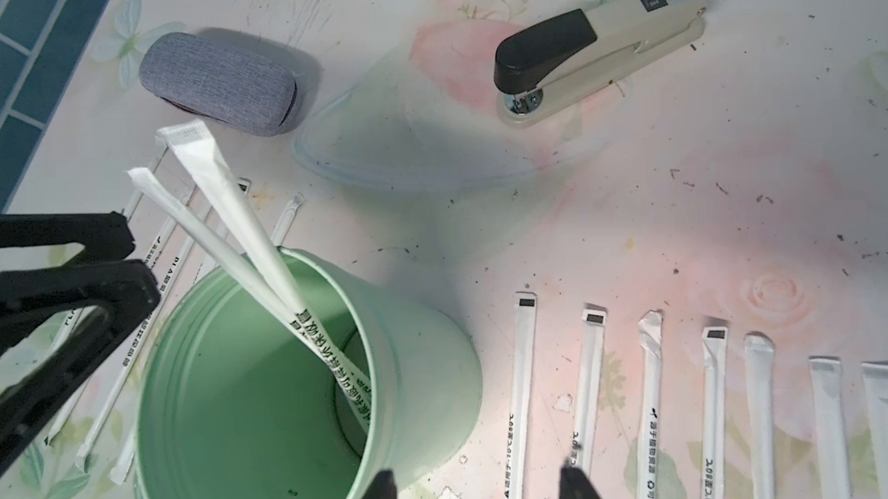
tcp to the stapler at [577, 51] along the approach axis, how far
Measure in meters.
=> Approx. 0.249m.
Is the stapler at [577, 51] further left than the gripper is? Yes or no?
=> No
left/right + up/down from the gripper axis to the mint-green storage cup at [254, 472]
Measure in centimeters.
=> Move the gripper 10.2cm left and 10.2cm down.
